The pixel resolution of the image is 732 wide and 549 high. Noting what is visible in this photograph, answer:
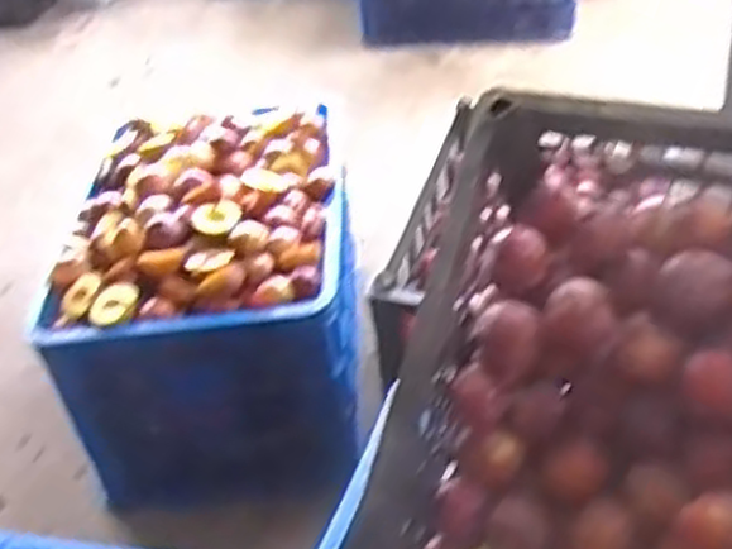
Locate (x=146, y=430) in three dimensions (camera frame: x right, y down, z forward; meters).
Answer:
(-0.276, 0.196, 1.174)

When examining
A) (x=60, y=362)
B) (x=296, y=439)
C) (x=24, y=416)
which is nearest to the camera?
(x=60, y=362)

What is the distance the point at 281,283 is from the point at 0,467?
53.4 cm

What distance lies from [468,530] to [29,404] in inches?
35.18

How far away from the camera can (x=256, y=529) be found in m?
1.257

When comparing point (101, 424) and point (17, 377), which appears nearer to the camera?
point (101, 424)

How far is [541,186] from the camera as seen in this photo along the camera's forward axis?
0.787 meters

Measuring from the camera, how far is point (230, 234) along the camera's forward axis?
112.4cm

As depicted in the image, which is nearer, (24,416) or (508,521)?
(508,521)

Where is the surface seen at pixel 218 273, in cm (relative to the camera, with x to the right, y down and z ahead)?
(-17.1, -0.1, 108.0)

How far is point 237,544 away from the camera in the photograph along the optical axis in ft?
4.154

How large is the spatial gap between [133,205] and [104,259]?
0.116 metres

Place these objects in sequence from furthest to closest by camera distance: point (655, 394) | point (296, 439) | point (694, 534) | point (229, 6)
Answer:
point (229, 6) > point (296, 439) > point (655, 394) > point (694, 534)

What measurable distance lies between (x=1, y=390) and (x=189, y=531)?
16.45 inches

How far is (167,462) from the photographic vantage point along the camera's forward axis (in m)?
1.211

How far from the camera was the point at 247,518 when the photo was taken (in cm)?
125.1

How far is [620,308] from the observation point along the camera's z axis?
2.436ft

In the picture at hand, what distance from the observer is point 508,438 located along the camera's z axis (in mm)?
750

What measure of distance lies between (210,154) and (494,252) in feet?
1.928

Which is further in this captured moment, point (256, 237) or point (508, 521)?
point (256, 237)

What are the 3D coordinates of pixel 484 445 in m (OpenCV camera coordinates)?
(0.096, 0.138, 0.748)

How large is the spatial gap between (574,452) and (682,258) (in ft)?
0.576

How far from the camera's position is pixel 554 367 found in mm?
739
